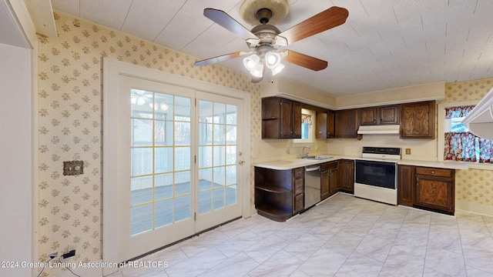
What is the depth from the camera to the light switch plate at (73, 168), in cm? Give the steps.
Edge pixels: (63, 167), (83, 167)
Physical size across the view ≈ 19.0 cm
Apparent size = 83 − 63 = 20 px
Focal length ≈ 200 px
Distance = focal length × physical size ÷ apparent size = 200 × 19.0 ÷ 20 = 190.0 cm
